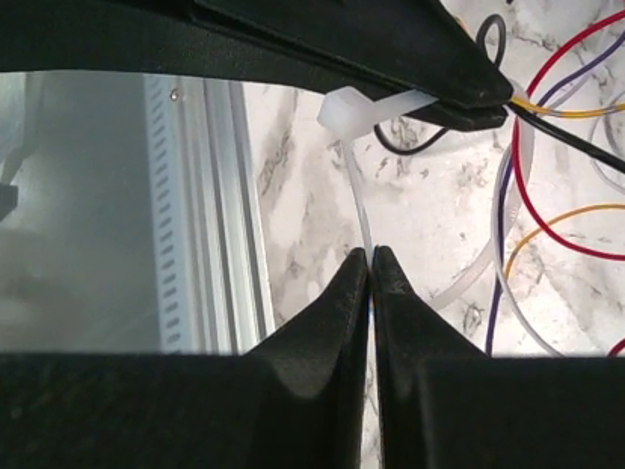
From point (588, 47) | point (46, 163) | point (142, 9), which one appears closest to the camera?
point (142, 9)

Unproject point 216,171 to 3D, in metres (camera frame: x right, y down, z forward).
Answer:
(-0.063, -0.043, 0.402)

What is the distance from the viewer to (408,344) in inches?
3.44

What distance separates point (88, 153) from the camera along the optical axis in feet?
1.85

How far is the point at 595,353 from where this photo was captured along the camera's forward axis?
0.21 meters

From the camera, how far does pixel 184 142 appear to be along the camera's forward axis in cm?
43.6

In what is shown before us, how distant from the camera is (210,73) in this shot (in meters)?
0.12

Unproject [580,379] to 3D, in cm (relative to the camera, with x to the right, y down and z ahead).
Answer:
(1.5, 0.8, 3.2)

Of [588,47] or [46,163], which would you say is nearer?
[588,47]

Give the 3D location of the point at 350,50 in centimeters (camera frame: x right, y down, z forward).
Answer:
(0.7, -3.5, 11.1)

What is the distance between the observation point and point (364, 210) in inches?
11.54

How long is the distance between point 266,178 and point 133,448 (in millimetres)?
330

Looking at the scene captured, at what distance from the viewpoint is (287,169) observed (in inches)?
13.59

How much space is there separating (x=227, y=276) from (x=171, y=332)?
70mm

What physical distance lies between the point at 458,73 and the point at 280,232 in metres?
0.24

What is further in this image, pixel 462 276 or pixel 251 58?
pixel 462 276

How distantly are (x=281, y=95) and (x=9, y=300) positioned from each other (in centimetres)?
45.2

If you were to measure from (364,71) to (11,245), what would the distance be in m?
0.66

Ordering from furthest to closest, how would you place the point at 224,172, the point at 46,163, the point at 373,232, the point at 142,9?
the point at 46,163, the point at 224,172, the point at 373,232, the point at 142,9

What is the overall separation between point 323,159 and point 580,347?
0.17 m

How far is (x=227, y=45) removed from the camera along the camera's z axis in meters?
0.12

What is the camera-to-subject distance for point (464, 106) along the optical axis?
11.4 centimetres

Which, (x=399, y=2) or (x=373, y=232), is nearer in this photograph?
(x=399, y=2)
